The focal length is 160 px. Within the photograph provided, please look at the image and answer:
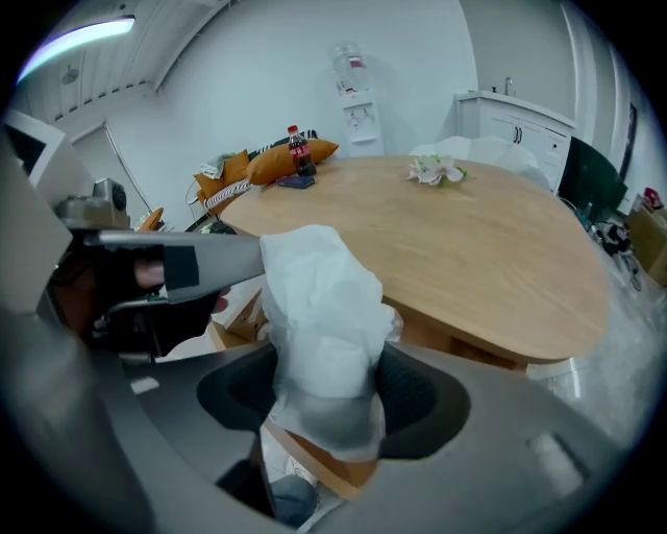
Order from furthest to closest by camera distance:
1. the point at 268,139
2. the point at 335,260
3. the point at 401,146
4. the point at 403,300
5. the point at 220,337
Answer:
1. the point at 268,139
2. the point at 401,146
3. the point at 220,337
4. the point at 403,300
5. the point at 335,260

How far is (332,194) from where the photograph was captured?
0.299m

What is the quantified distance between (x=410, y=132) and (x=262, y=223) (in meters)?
1.686

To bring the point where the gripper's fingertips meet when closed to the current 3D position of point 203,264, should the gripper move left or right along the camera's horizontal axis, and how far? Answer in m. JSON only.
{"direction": "left", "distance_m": 0.052}

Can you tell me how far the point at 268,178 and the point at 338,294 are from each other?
0.583 meters

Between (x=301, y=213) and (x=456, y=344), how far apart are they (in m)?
0.279

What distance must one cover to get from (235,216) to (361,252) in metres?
0.399

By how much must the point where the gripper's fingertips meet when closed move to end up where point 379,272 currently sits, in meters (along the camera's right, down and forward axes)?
(0.052, -0.045, 0.033)

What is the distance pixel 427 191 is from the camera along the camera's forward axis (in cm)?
22.4

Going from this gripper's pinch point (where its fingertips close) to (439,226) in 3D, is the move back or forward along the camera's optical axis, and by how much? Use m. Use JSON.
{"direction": "forward", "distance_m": 0.054}

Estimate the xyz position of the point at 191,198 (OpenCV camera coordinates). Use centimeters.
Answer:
(-235.8, -111.7, 205.1)

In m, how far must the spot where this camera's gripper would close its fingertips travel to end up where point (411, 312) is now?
0.072

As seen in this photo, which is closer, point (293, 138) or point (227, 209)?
point (293, 138)

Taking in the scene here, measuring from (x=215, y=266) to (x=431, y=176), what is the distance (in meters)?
0.312

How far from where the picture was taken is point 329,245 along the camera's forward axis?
93 mm

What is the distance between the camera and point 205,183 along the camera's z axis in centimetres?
165.3

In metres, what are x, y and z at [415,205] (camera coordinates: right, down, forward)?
(0.121, -0.083, 0.202)

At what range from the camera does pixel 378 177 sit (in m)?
0.310

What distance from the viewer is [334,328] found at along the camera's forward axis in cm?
7.5

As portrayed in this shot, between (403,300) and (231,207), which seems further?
(231,207)

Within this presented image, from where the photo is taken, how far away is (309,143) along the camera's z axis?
0.514 meters

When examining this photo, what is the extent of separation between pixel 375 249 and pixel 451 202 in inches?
5.89

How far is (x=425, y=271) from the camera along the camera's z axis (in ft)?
0.416

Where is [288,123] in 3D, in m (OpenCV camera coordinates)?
(-0.462, -1.549, 1.366)

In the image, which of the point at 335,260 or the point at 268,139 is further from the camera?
the point at 268,139

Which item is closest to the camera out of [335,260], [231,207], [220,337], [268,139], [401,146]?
[335,260]

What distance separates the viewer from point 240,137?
1.563 m
